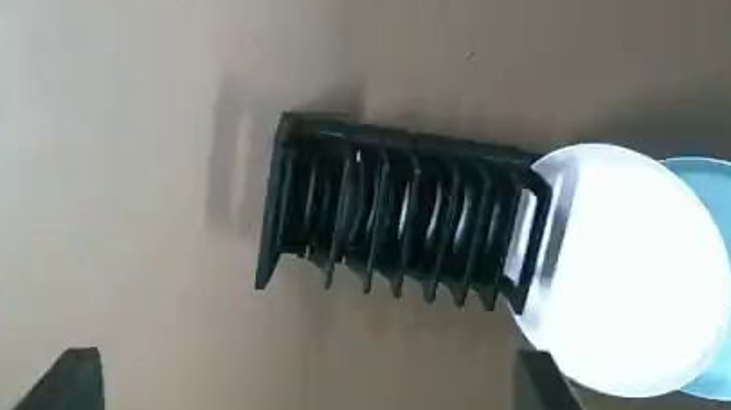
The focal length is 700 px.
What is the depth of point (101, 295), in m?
0.608
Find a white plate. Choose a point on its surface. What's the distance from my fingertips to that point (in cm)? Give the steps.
Where the fingertips would meet: at (313, 356), depth ≈ 15.6 cm
White plate: at (631, 297), depth ≈ 52.1 cm
Forward = object depth - fingertip depth = 52.1 - 15.6 = 36.5 cm
Right of the fingertips ≈ 21.8 cm
Down from the fingertips ≈ 8.4 cm
Distance = sqrt(forward^2 + right^2 + down^2) = sqrt(36.5^2 + 21.8^2 + 8.4^2) = 43.3 cm
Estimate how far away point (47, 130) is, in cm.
57.2
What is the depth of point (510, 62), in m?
0.560
